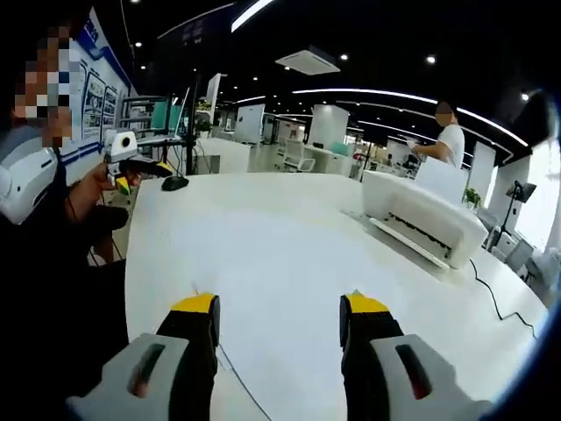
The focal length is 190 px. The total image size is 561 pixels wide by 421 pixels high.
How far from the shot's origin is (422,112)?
3.160m

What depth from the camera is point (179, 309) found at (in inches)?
2.97

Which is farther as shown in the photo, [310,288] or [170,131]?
[170,131]

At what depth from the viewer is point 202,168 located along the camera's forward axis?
2014 mm

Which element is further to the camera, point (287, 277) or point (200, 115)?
point (200, 115)

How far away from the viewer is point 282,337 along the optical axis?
0.565 feet

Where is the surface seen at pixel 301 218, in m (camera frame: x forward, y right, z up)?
(0.466, 0.054, -0.015)

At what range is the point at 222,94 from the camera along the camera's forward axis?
4.421 meters

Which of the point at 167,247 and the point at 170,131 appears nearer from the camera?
the point at 167,247

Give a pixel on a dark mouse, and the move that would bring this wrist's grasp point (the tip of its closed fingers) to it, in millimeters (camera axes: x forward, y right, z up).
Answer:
(175, 182), offset (386, -341, 151)

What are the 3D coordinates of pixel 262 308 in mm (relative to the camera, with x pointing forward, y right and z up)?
(207, -22, -118)

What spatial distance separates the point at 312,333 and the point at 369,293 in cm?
12.7

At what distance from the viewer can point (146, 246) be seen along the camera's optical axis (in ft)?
0.854

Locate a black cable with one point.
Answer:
(494, 298)

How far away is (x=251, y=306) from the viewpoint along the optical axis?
0.206 meters

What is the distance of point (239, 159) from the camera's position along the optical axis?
2202 mm

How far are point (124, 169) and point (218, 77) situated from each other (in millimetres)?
3635

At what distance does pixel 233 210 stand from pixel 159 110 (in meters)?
1.525

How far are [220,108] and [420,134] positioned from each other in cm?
607.1

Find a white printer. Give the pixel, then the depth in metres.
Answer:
[425,219], 0.394 metres
